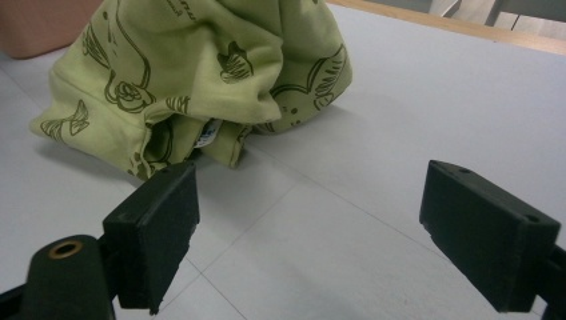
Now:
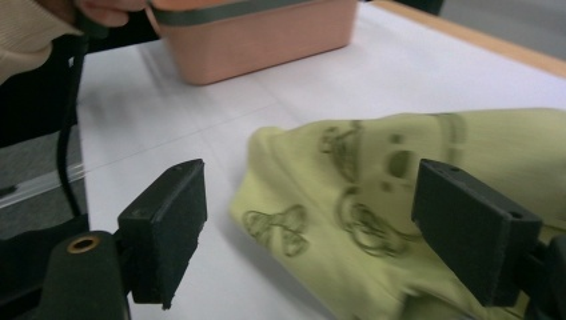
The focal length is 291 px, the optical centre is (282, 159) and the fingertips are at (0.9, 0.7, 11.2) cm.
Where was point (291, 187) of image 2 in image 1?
[72, 90]
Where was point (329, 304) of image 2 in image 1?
[107, 157]
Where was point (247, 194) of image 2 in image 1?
[52, 113]
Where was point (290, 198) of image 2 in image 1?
[75, 99]
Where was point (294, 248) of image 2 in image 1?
[77, 129]
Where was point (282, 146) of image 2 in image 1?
[61, 64]
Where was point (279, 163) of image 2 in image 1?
[61, 76]
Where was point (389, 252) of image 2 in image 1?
[145, 106]
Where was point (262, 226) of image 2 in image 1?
[54, 125]
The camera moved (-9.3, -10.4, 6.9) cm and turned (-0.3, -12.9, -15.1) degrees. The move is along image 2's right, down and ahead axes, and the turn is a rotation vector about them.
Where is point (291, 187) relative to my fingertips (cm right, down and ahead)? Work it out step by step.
Match in image 1: (72, 90)
Lens distortion: small
With the camera's turn undone = (72, 90) rotated by (0.3, 12.9, 15.1) degrees = (180, 58)
Disparity in y = 58 − 187 = -129 px
Pixels from centre = 58 − 159 = -101 px
Depth = (focal length × move down − pixels from centre × move ahead) / disparity = (291 × (-10.4) − (-101) × 6.9) / (-129) = (-3026.4 − (-696.9)) / (-129) = -2329.5 / (-129) = 18.1 cm
Right of the camera = (x − centre x) × depth / focal length = (291 − 282) × 18.1 / 291 = 0.6 cm
Down from the camera = (y − centre y) × depth / focal length = (187 − 159) × 18.1 / 291 = 1.7 cm
From the fingertips = (right, down, depth) − fingertips = (0.6, 1.7, 18.1) − (0.9, 0.7, 11.2) = (-0.3, 1.0, 6.9) cm
Between the fingers? no
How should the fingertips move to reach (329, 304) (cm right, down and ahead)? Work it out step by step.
Match in image 1: (107, 157)
Lens distortion: small
With the camera's turn undone = (107, 157) rotated by (0.3, 12.9, 15.1) degrees = (192, 123)
Disparity in y = 123 − 304 = -181 px
Pixels from centre = 123 − 159 = -36 px
Depth = (focal length × move down − pixels from centre × move ahead) / disparity = (291 × (-10.4) − (-36) × 6.9) / (-181) = (-3026.4 − (-248.4)) / (-181) = -2778 / (-181) = 15.3 cm
Right of the camera = (x − centre x) × depth / focal length = (329 − 282) × 15.3 / 291 = 2.5 cm
Down from the camera = (y − centre y) × depth / focal length = (304 − 159) × 15.3 / 291 = 7.6 cm
From the fingertips = (right, down, depth) − fingertips = (2.5, 7.6, 15.3) − (0.9, 0.7, 11.2) = (1.6, 6.9, 4.1) cm
Between the fingers? no
